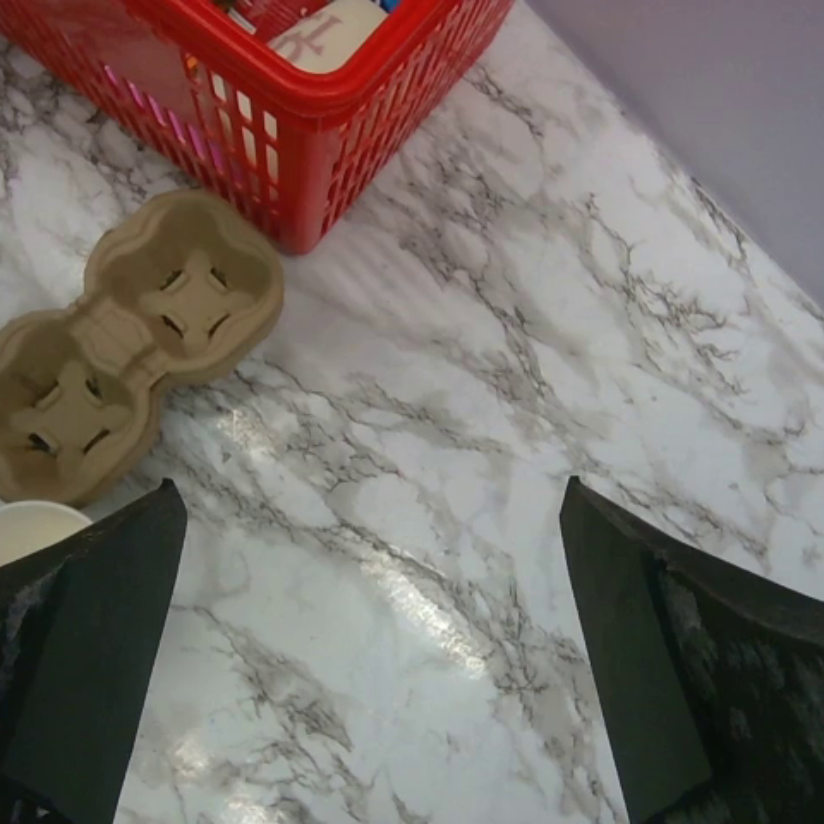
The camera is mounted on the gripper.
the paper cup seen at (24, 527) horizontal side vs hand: Left.
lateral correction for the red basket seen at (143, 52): 118 millimetres left.
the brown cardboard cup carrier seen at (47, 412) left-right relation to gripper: Left.
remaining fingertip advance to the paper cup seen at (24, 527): 95 millimetres.
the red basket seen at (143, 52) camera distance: 332 millimetres.
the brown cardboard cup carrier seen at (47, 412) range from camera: 424 millimetres.
